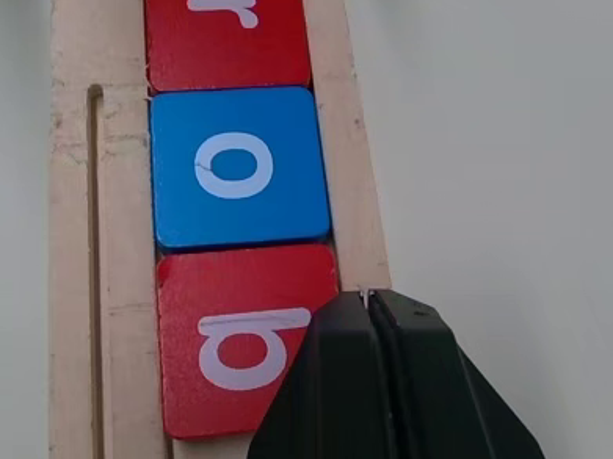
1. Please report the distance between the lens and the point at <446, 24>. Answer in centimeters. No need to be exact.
16 cm
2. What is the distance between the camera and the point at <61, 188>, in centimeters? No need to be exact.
12 cm
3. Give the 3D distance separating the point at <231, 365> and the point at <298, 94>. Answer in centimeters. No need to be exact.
6 cm
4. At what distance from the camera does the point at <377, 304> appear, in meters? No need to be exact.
0.11 m
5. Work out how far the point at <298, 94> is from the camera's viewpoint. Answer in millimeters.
127 mm
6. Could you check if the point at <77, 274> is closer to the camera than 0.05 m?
No
